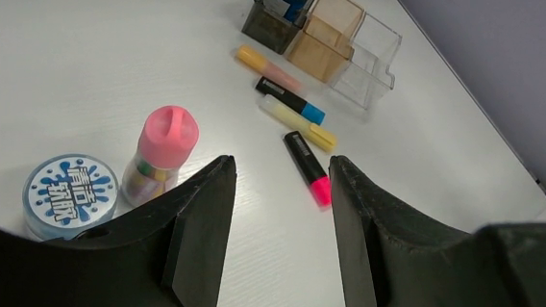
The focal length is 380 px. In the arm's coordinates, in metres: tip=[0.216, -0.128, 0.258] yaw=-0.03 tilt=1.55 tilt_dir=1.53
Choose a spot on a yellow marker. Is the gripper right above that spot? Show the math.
Yellow marker: at (326, 140)
Spot straight below the gripper: (161, 299)
Error right in the picture: about 0.171 m
Error up in the picture: about 0.212 m
Picture right, in the arm's axes = (cos(yaw), sin(yaw)) = (cos(-0.03), sin(-0.03)) = (1.000, -0.030)
Picture up, in the arm's axes = (-sin(yaw), cos(yaw)) = (0.030, 1.000)
Move = error right * picture right + error up * picture up = 0.171 * (1.000, -0.030) + 0.212 * (0.030, 1.000) = (0.177, 0.207) m
Target = tip + move = (0.216, -0.128) + (0.177, 0.207) = (0.393, 0.079) m
Distance to move = sqrt(0.177^2 + 0.207^2) = 0.272 m
Lined up (within 0.02 m)? 0.272 >= 0.02, so no
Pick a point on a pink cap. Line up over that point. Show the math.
Pink cap: at (170, 134)
Spot straight below the gripper: (161, 299)
Error right in the picture: about -0.035 m, ignoring height (the point only appears right of the landing spot because of the viewpoint)
Error up in the picture: about 0.085 m
Picture right, in the arm's axes = (cos(yaw), sin(yaw)) = (cos(-0.03), sin(-0.03)) = (1.000, -0.030)
Picture up, in the arm's axes = (-sin(yaw), cos(yaw)) = (0.030, 1.000)
Move = error right * picture right + error up * picture up = -0.035 * (1.000, -0.030) + 0.085 * (0.030, 1.000) = (-0.032, 0.086) m
Target = tip + move = (0.216, -0.128) + (-0.032, 0.086) = (0.184, -0.042) m
Distance to move = sqrt((-0.032)^2 + 0.086^2) = 0.092 m
Lined up already (within 0.02 m)? 0.092 >= 0.02, so no
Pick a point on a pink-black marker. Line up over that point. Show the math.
Pink-black marker: at (317, 180)
Spot straight below the gripper: (161, 299)
Error right in the picture: about 0.158 m
Error up in the picture: about 0.150 m
Picture right, in the arm's axes = (cos(yaw), sin(yaw)) = (cos(-0.03), sin(-0.03)) = (1.000, -0.030)
Picture up, in the arm's axes = (-sin(yaw), cos(yaw)) = (0.030, 1.000)
Move = error right * picture right + error up * picture up = 0.158 * (1.000, -0.030) + 0.150 * (0.030, 1.000) = (0.163, 0.145) m
Target = tip + move = (0.216, -0.128) + (0.163, 0.145) = (0.379, 0.017) m
Distance to move = sqrt(0.163^2 + 0.145^2) = 0.218 m
Lined up already (within 0.02 m)? 0.218 >= 0.02, so no
